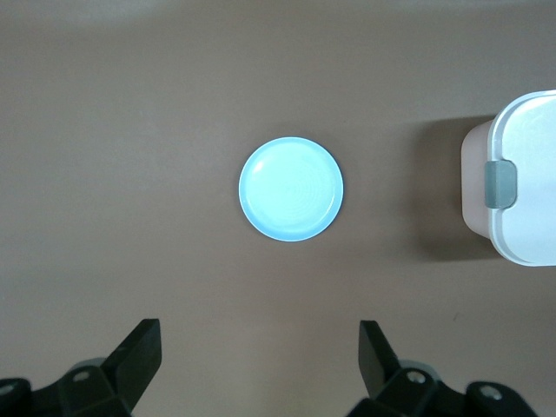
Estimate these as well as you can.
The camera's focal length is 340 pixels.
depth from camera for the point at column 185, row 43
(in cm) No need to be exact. 59 cm.
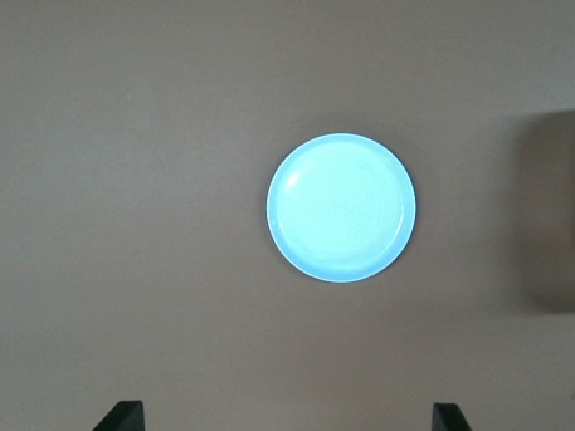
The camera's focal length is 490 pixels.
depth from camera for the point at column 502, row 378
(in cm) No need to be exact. 61 cm.
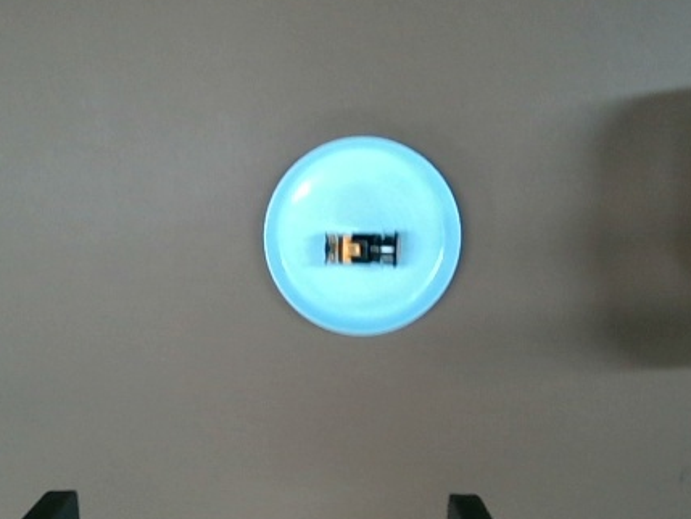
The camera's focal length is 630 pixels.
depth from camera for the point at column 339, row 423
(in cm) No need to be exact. 63 cm.
